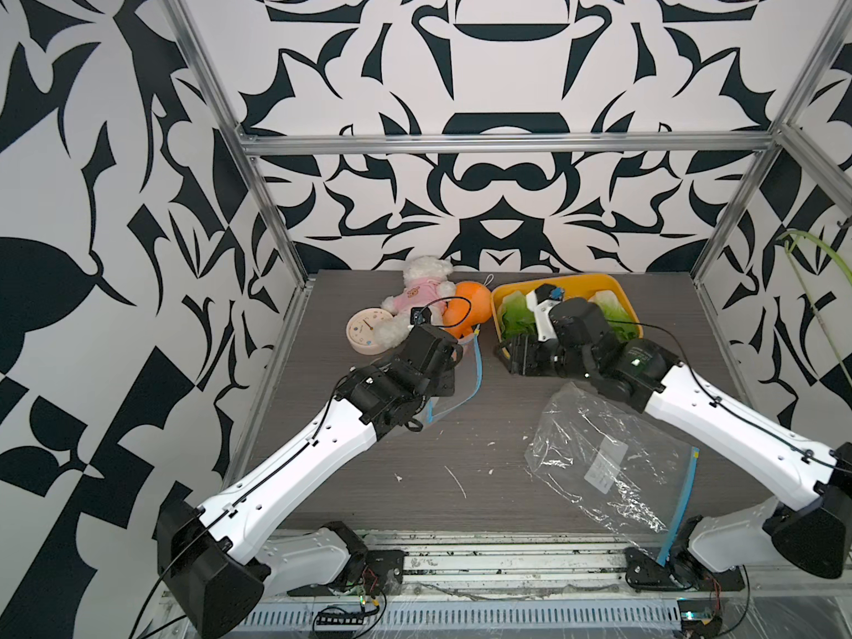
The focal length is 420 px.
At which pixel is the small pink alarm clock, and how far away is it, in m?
(360, 337), 1.051 m
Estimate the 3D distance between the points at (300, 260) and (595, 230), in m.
0.85
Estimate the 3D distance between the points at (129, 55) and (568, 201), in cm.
90.7
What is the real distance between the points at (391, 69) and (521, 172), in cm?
36.1
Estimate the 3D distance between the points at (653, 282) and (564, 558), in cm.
81.4
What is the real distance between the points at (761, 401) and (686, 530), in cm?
52.0
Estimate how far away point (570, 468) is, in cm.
86.7
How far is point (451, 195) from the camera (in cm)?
107.6
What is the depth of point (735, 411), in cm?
47.0
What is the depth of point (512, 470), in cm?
87.6
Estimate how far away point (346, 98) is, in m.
0.89
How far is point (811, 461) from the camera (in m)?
0.43
